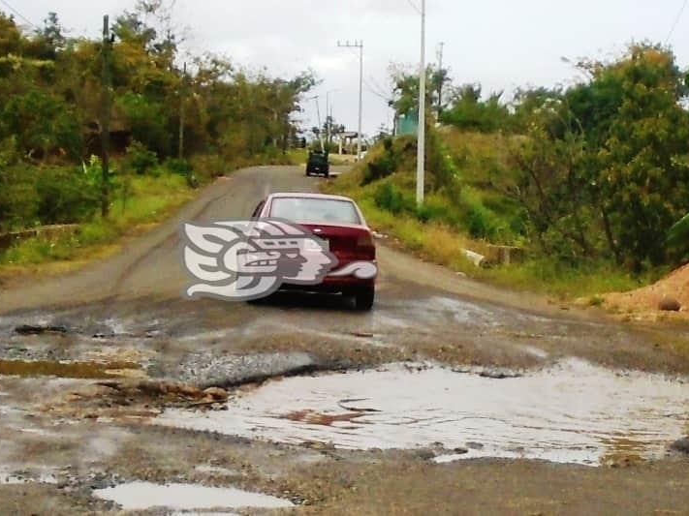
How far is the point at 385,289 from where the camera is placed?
62.4ft

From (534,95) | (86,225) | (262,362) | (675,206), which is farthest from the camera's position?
(534,95)

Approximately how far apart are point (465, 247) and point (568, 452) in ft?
71.6

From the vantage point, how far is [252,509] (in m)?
5.64

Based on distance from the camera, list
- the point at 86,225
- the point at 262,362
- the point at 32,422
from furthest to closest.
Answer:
the point at 86,225, the point at 262,362, the point at 32,422

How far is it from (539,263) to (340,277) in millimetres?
10353

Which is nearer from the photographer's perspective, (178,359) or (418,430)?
(418,430)

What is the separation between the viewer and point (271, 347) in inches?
458

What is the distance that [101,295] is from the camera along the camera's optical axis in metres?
16.7

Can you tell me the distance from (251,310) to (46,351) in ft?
13.0

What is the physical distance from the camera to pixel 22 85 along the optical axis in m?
50.6

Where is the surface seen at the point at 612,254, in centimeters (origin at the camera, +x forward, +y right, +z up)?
(2467, 575, 8)

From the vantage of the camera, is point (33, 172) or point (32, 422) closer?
point (32, 422)

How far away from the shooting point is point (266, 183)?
61323 mm

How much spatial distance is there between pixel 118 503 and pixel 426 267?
67.3ft

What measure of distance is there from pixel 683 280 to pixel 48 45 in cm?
5171

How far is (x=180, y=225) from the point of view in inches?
1415

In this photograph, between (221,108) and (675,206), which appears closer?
(675,206)

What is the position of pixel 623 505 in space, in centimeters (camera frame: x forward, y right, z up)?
(606, 147, -131)

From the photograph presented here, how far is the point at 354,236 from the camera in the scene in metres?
14.8

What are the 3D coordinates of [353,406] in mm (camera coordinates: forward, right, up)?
(9216, 70, -1205)

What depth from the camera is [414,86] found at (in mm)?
74215

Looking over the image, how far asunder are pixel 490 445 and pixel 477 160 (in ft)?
145
